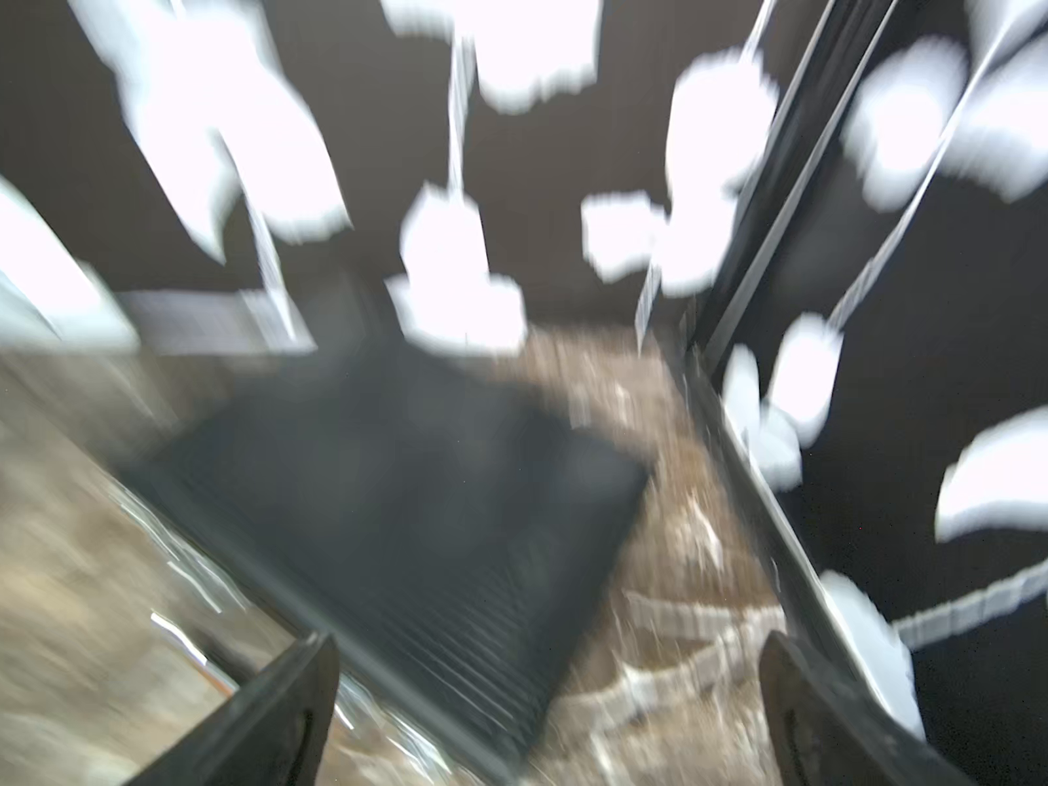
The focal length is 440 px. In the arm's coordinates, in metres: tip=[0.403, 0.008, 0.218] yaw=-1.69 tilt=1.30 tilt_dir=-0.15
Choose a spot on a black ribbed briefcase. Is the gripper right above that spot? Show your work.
Black ribbed briefcase: pixel (410, 490)
Going straight down, the gripper lands at: (509, 771)
Gap right in the image ≈ -0.062 m
Gap up in the image ≈ 0.111 m
Image right, in the arm's axes = (cos(yaw), sin(yaw)) = (cos(-1.69), sin(-1.69)) = (-0.119, -0.993)
Image up, in the arm's axes = (-sin(yaw), cos(yaw)) = (0.993, -0.119)
Move = gap right × image right + gap up × image up = -0.062 × (-0.119, -0.993) + 0.111 × (0.993, -0.119) = (0.118, 0.048) m
New position = tip + move = (0.403, 0.008) + (0.118, 0.048) = (0.521, 0.056) m
Distance to move = √(0.118² + 0.048²) = 0.127 m
Lined up (within 0.02 m)? 0.127 ≥ 0.02, so no
